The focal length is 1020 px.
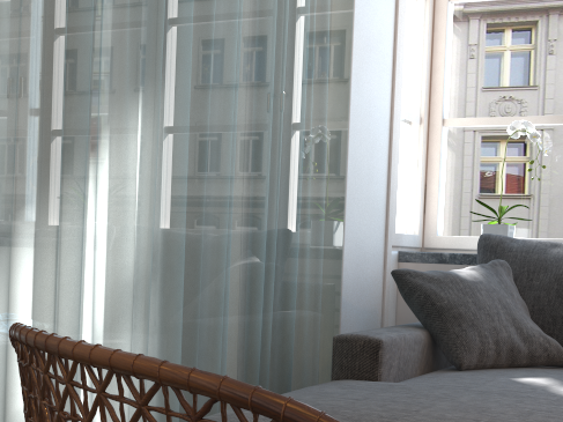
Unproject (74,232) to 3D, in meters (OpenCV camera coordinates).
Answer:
(-0.44, 0.05, 2.17)

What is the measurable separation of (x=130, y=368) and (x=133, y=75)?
69.3 inches

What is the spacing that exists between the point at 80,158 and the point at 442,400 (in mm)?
1049

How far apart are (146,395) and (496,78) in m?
63.4

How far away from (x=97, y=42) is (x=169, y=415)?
5.53 feet

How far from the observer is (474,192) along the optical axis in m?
62.8

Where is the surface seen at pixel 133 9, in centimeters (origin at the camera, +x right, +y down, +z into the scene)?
(-34, -46, 237)

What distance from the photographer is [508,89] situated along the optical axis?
62.0 meters

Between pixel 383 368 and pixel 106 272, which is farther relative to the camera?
pixel 383 368

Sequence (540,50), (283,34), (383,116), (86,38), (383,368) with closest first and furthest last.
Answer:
(86,38) < (383,368) < (283,34) < (383,116) < (540,50)

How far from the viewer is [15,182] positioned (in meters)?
1.98

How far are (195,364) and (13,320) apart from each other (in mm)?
779

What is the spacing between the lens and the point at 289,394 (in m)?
2.55

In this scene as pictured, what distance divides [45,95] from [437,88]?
8.92 feet

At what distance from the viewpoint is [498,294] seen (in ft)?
11.4

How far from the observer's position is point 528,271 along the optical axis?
12.0ft

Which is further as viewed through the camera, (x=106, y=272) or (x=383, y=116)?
(x=383, y=116)

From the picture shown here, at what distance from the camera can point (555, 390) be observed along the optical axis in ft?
9.22

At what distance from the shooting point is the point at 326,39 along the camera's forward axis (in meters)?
3.45

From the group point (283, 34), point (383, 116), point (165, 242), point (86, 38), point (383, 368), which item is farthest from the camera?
point (383, 116)

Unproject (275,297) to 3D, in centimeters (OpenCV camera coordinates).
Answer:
(-2, 27, 313)

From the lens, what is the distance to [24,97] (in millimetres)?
2011

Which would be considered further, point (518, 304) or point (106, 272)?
point (518, 304)
